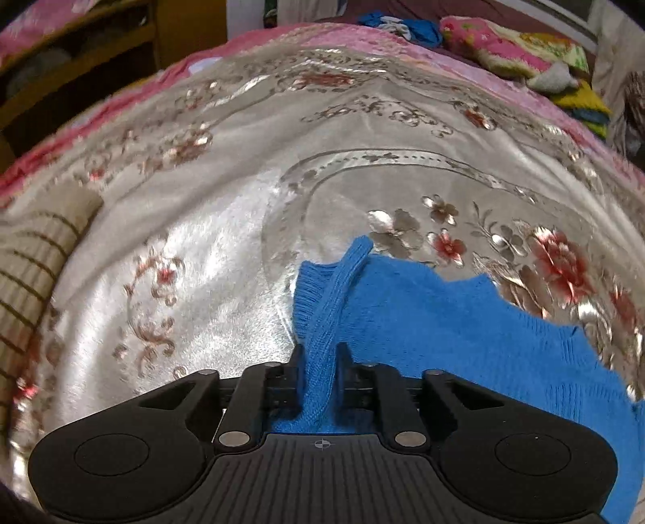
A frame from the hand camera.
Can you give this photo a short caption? A robot gripper reaches toward a piece of blue knitted fabric on a bed with a shiny floral cover.
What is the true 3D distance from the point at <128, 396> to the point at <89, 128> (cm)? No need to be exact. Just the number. 48
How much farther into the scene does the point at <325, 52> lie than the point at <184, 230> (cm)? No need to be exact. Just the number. 34
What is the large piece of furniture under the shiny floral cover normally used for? It is normally used for sleeping or resting on.
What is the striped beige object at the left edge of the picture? It looks like a pillow or cushion in beige fabric with dark stripes.
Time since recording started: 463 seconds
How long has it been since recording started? It has been 463 seconds since recording started.
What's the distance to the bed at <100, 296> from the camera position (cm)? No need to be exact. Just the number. 19
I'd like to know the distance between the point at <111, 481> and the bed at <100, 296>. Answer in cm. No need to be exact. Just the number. 21
